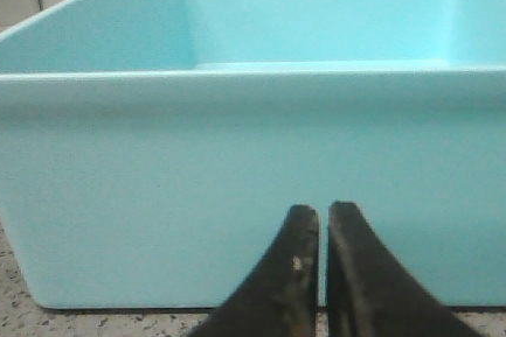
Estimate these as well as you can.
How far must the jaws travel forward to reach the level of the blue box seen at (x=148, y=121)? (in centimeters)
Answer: The blue box seen at (x=148, y=121) is 7.8 centimeters ahead.
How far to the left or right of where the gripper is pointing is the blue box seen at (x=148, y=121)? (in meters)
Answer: Close to 0.054 meters to the left.
